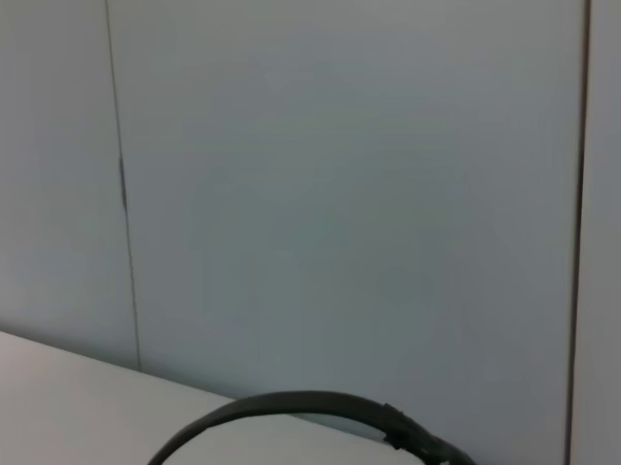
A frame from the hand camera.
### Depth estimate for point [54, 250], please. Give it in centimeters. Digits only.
65.0

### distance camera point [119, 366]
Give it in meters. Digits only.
0.608

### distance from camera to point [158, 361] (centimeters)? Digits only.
59.1

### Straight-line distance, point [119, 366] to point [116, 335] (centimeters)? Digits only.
3.1

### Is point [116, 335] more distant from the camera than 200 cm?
Nope

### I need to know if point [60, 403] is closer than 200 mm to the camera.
Nope

